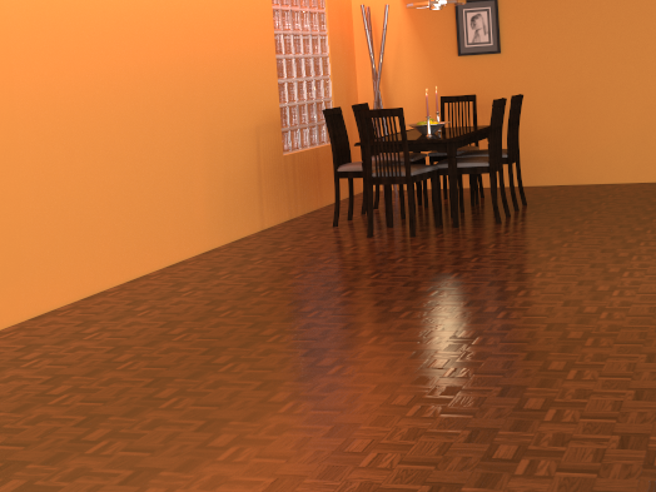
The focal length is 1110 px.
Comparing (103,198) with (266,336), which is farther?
(103,198)

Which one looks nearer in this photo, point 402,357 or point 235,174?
point 402,357

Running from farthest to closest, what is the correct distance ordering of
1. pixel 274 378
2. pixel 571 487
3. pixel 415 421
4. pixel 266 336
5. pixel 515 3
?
pixel 515 3 → pixel 266 336 → pixel 274 378 → pixel 415 421 → pixel 571 487

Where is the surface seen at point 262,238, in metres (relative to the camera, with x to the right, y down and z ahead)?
(-0.42, -0.05, 7.26)

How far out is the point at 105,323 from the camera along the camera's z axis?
5.05 metres

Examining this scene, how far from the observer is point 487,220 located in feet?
23.9

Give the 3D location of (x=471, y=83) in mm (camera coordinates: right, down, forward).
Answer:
(1187, -1347, 9082)

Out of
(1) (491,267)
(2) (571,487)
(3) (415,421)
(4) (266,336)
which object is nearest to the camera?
(2) (571,487)

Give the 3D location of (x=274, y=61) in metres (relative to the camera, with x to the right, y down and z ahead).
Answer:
(-0.38, -1.31, 7.85)

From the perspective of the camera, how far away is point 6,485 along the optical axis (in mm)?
3103

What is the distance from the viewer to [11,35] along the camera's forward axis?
16.8 feet

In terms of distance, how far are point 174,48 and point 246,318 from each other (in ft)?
7.38

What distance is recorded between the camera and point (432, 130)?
753cm

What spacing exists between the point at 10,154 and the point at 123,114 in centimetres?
98

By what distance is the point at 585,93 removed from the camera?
345 inches

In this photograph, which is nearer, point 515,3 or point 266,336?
point 266,336

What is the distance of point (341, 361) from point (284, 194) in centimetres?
402

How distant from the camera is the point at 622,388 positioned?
3.46m

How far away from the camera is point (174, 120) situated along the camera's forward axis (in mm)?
6527

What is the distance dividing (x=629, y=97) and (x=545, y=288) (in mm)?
4112

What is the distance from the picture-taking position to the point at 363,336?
442 centimetres

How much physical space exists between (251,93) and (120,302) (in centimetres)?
242

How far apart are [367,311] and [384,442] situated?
172 centimetres
